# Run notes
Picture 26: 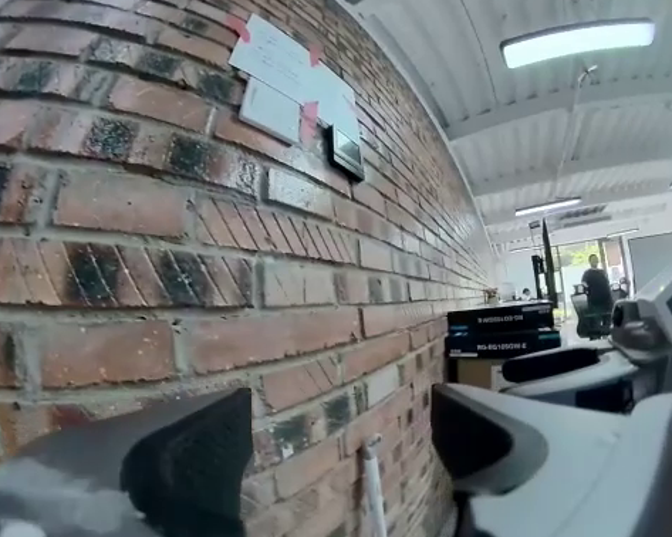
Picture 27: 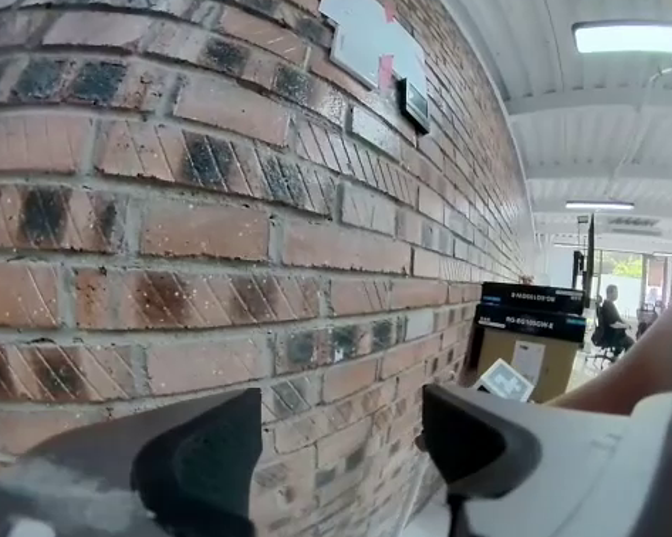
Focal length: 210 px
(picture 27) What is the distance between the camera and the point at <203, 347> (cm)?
Somewhere near 16.7 cm.

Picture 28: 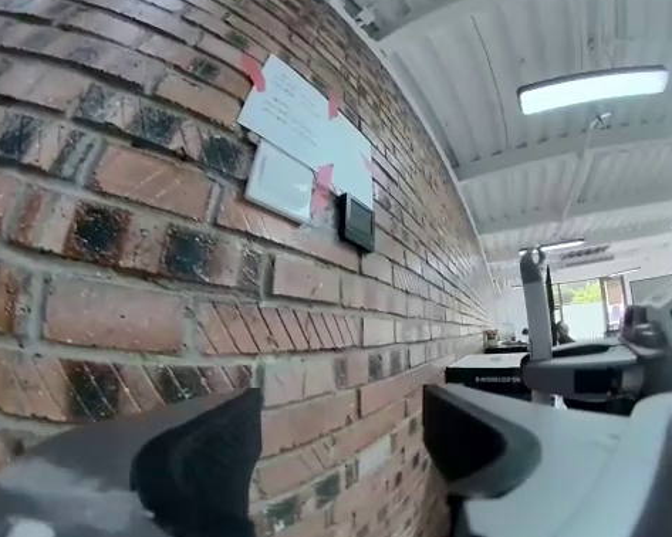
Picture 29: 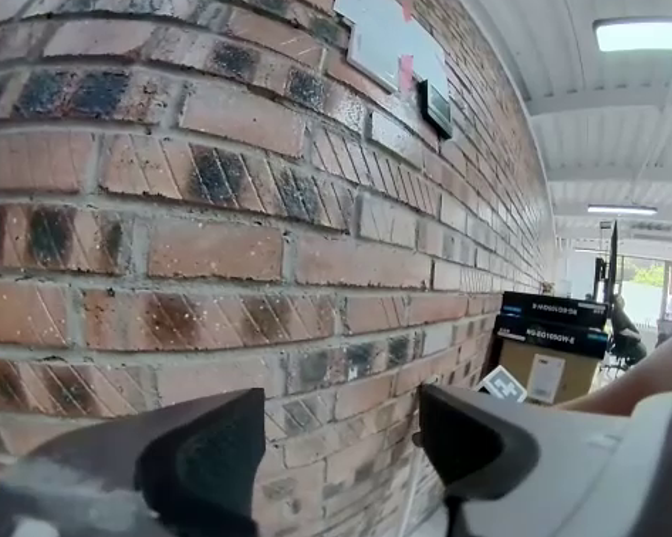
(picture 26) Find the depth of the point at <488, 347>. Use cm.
That's 56.0 cm.

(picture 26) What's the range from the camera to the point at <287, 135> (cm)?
26.9 cm from the camera.

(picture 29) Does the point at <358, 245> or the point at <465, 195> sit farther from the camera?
The point at <465, 195> is the farther one.

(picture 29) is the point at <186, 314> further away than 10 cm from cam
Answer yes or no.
Yes

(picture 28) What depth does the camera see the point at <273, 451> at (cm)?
It's roughly 18.7 cm from the lens.

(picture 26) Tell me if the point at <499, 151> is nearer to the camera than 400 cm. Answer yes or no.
Yes

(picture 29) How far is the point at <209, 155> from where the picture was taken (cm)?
Close to 15.2 cm.

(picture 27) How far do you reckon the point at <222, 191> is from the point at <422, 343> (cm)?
Estimated: 43.5 cm.

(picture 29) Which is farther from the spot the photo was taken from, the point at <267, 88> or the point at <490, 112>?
The point at <490, 112> is further away.

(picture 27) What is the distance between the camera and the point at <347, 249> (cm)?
The camera is 26.9 cm from the point at <347, 249>.

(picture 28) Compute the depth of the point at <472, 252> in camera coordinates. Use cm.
It's about 177.4 cm away.

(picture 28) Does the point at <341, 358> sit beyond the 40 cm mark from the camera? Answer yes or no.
No

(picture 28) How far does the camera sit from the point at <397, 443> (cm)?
I'd estimate 37.2 cm.

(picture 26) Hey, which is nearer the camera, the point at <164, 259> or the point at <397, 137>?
The point at <164, 259> is closest.

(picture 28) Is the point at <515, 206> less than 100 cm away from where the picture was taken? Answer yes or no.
No

